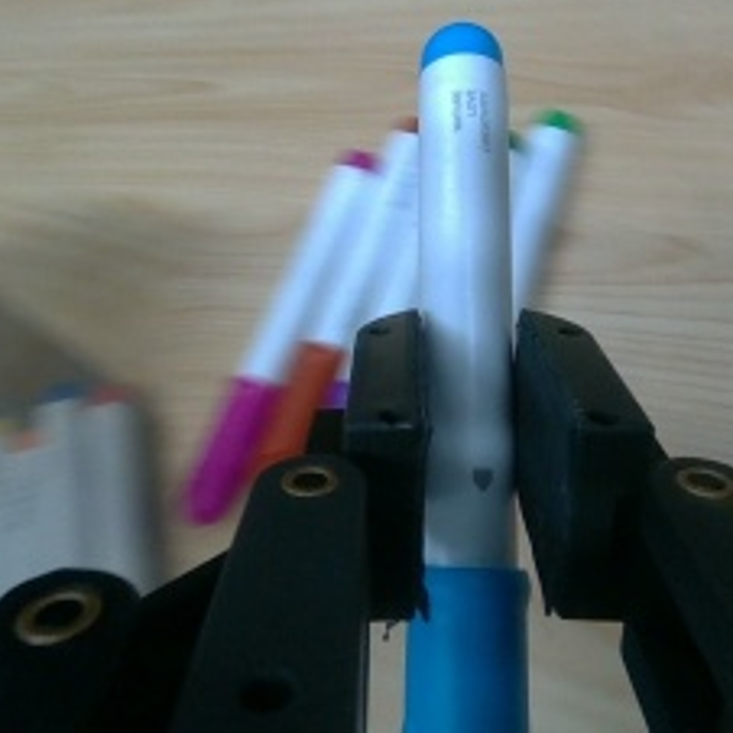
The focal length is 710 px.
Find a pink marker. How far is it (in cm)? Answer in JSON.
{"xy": [257, 384], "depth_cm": 22.0}
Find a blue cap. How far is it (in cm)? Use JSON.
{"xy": [478, 43], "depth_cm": 11.6}
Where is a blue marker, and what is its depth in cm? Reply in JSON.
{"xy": [468, 643], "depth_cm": 8.6}
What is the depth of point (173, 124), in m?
0.30
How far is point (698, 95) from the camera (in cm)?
22.5
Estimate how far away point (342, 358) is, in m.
0.22
